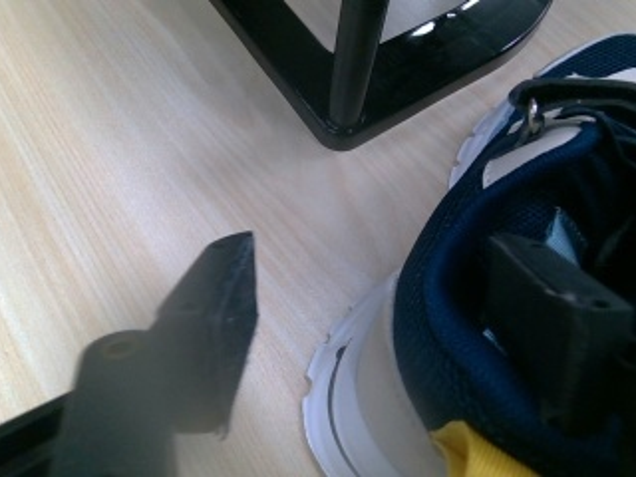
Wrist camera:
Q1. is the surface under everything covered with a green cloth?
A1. No, it's a bare light wood-grain surface.

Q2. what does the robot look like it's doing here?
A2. It seems to be grasping a shoe by the side of its opening, with one finger inside and one outside.

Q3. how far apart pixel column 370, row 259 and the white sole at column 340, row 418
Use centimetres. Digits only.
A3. 6.5

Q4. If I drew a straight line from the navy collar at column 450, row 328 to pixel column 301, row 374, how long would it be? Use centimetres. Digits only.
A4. 8.7

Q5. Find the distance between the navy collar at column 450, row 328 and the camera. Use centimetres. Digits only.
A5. 9.5

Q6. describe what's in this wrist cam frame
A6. A navy and white sneaker with a yellow tab sits on a light wood-grain surface between dark gripper fingers, with a glossy black stand behind it.

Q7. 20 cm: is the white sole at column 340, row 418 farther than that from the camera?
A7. No.

